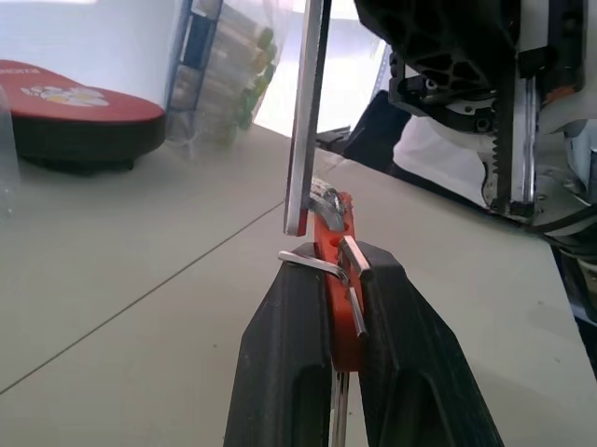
Q1. Between pixel (233, 137) and the holder near (327, 224), which is further from where the shot was taken?
A1. pixel (233, 137)

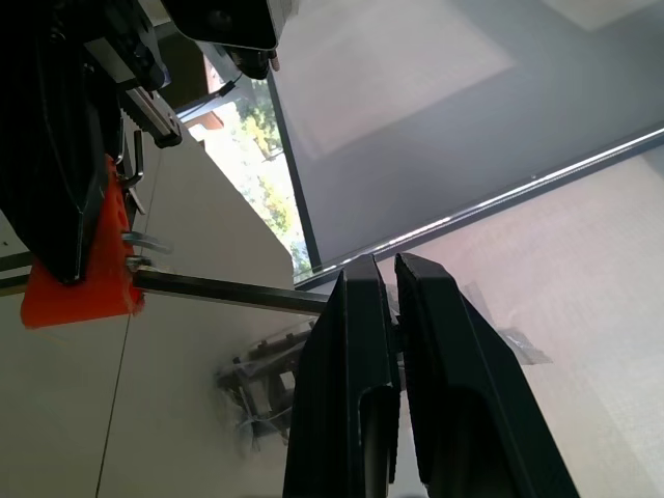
Q2. Between the holder near (83, 289) and pixel (545, 278), which is further from where the shot was taken?
A2. pixel (545, 278)

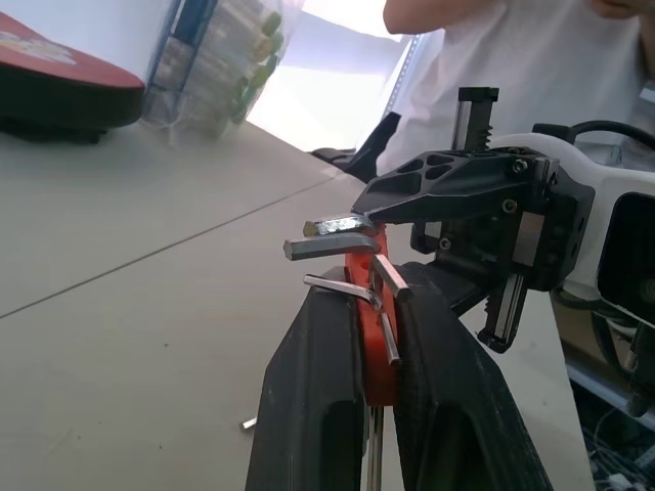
Q3. Between pixel (553, 335) and the white shirt near (490, 52), which is further from where the shot was taken?
A3. white shirt near (490, 52)

